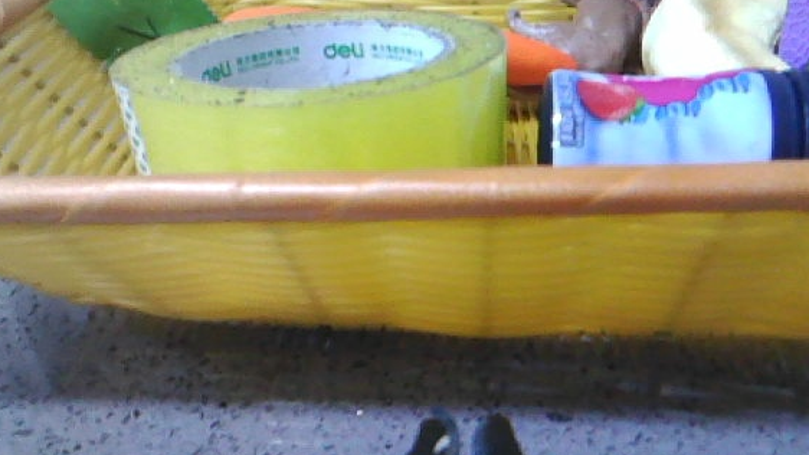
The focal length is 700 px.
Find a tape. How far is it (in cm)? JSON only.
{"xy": [315, 97], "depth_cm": 16.8}
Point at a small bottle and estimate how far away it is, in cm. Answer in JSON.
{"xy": [683, 117], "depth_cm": 20.1}
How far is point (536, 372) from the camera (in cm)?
18.7
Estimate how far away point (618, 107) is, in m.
0.203
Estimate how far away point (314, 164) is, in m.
0.169
